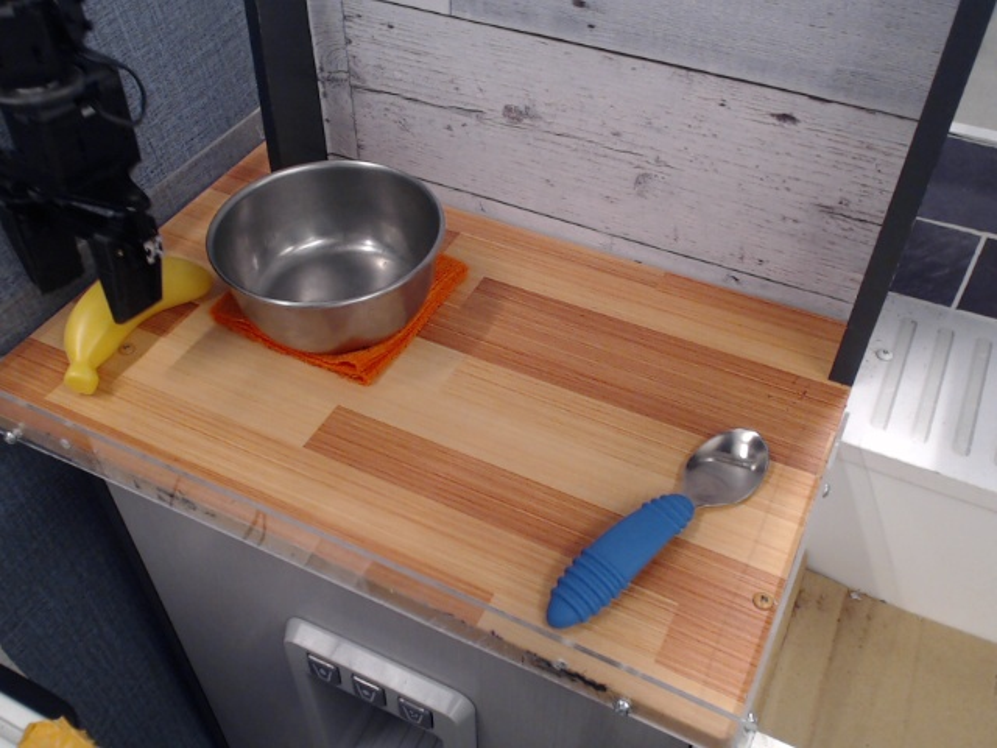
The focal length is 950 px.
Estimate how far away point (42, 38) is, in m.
0.385
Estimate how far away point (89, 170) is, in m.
0.428
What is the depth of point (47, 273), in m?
0.473
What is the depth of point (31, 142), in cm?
41.0
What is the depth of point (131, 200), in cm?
41.5
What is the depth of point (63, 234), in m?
0.474
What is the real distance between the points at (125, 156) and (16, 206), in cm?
5.9
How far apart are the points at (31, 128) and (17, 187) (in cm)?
5.5
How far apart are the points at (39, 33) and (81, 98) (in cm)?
3.4
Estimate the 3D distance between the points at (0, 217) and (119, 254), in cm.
7.6
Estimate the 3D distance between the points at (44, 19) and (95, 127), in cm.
5.1
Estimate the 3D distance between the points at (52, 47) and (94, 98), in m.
0.031
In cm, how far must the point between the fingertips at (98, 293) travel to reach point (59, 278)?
2.6
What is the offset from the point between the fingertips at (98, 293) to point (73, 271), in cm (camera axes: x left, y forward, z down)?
1.9, 1.5, -1.2
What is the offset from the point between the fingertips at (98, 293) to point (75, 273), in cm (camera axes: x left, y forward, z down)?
1.9, 1.6, -1.2
